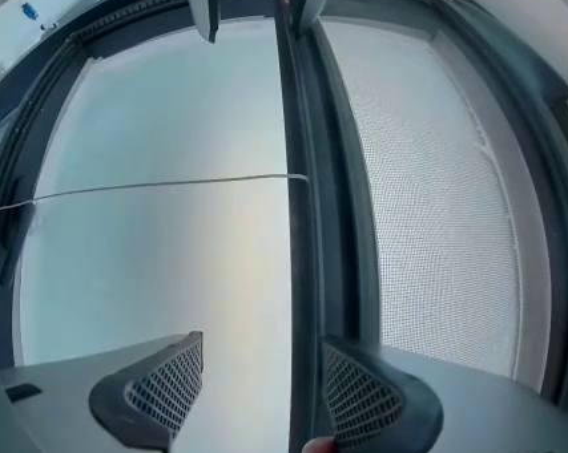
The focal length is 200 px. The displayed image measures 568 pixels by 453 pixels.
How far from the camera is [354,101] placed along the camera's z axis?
0.231 m

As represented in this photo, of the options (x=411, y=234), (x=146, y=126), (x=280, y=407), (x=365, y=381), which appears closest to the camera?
(x=365, y=381)

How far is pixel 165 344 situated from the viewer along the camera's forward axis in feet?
0.252

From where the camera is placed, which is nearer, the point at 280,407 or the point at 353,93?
the point at 280,407

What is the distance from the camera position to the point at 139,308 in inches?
5.94

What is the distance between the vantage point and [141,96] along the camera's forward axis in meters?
0.233

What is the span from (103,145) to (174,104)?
0.119 m

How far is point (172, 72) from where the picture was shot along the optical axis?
24.8cm

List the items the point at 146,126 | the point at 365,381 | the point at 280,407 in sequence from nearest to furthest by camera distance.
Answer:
the point at 365,381 < the point at 280,407 < the point at 146,126

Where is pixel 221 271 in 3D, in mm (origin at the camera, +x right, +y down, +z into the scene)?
(-57, 41, 174)

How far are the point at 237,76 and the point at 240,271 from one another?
0.263 m

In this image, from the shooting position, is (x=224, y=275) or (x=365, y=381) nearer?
(x=365, y=381)

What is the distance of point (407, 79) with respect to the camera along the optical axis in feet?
0.839

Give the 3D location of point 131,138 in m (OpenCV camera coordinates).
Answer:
(-0.199, -0.121, 0.211)

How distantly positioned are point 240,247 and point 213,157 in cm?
10.5

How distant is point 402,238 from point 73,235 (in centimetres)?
37.7

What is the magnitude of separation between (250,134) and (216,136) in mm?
40

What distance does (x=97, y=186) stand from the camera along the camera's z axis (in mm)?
191

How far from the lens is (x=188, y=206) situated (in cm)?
19.0

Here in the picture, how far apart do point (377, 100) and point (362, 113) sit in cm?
3.8

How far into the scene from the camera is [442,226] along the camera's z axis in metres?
0.190

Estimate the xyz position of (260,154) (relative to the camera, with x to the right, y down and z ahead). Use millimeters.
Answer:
(-24, -76, 206)
